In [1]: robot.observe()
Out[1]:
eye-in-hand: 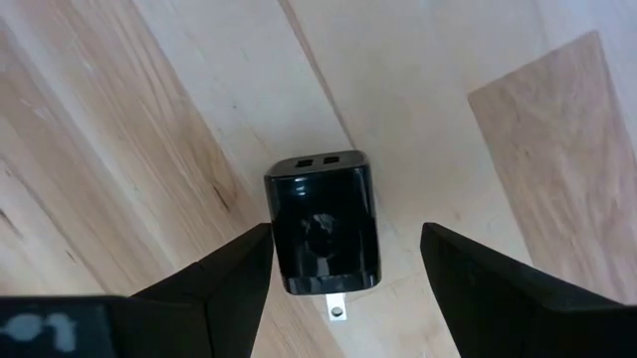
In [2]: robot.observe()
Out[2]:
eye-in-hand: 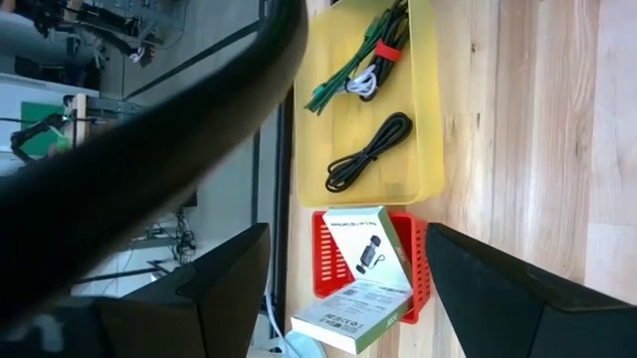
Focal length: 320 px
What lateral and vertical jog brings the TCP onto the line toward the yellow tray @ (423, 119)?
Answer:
Right 9.4 centimetres, then up 0.4 centimetres
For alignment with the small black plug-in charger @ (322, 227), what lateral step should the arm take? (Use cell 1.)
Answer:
Left 1.0 centimetres
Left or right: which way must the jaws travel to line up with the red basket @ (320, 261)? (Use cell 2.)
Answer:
Left
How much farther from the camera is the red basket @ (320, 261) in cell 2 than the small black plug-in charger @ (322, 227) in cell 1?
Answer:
33.8 centimetres
